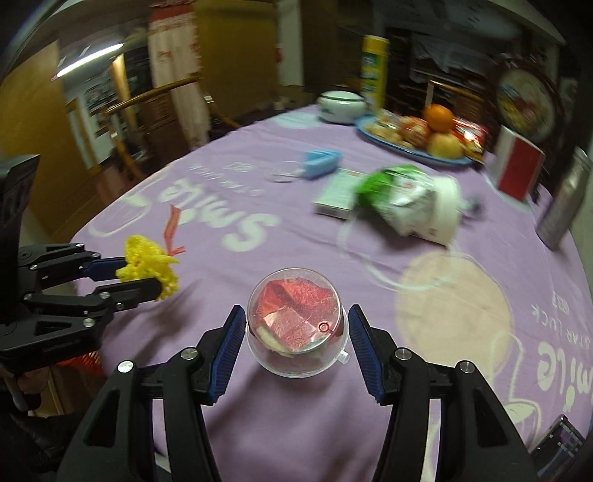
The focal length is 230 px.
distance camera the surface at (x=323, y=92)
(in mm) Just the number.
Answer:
1822
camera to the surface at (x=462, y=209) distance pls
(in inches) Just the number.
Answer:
11.6
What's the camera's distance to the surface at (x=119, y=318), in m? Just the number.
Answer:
0.185
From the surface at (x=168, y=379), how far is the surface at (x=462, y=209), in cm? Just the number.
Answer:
40.6
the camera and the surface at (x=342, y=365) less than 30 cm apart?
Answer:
yep
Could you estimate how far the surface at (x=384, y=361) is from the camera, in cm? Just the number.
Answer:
7.2
